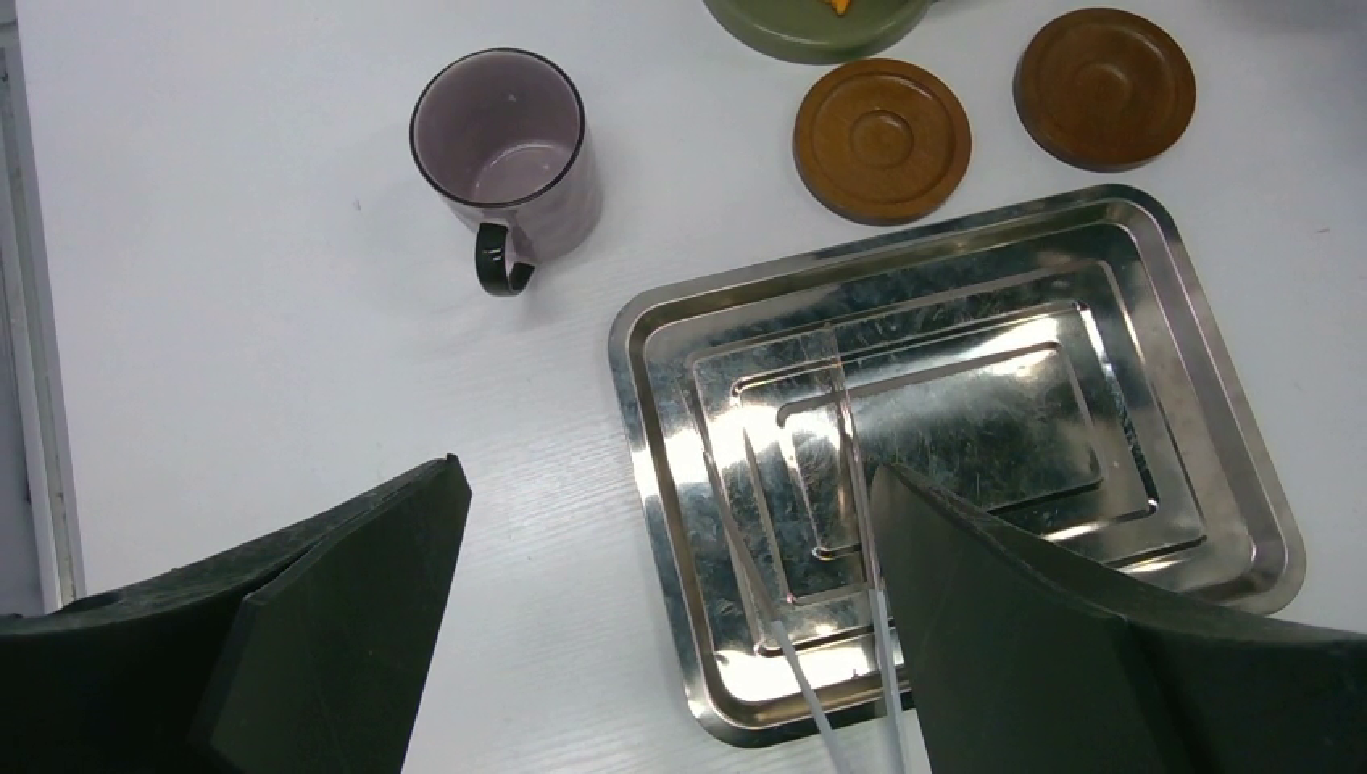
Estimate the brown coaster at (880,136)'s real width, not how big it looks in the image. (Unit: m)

0.109 m.

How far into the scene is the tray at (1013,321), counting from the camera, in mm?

414 mm.

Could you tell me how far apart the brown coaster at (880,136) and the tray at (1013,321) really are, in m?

0.139 m.

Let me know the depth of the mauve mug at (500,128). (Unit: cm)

40.2 cm.

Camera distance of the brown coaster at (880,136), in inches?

17.0 in.

